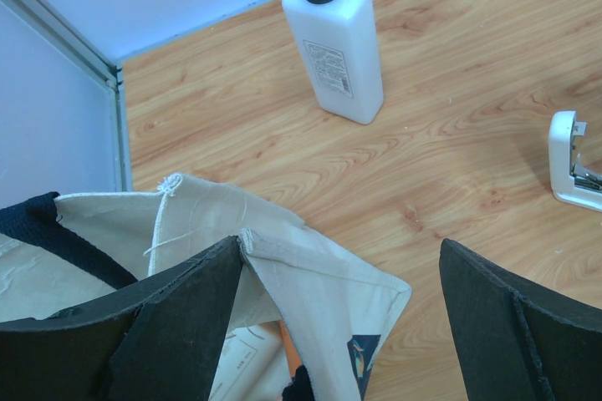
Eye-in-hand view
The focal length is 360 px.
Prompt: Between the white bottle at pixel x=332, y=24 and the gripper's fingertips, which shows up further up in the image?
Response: the white bottle at pixel x=332, y=24

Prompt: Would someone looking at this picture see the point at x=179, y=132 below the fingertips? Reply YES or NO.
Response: NO

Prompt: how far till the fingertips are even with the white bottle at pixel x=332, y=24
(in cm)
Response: 23.8 cm

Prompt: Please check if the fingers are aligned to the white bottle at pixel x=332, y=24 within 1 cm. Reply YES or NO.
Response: NO

